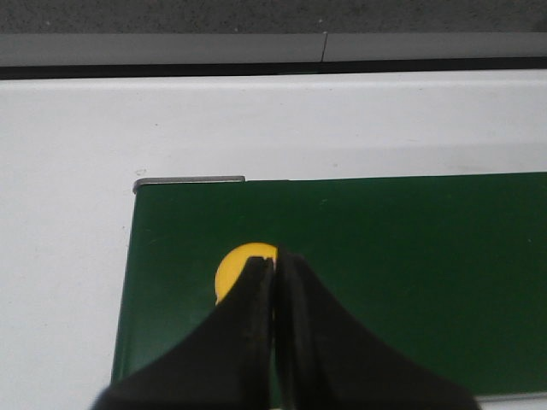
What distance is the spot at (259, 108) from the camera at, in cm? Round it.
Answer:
43
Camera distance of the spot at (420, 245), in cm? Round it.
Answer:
29
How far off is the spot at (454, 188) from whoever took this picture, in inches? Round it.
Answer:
12
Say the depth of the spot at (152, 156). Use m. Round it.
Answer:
0.39
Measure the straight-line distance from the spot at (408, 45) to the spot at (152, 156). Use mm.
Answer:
280
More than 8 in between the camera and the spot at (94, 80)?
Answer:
yes
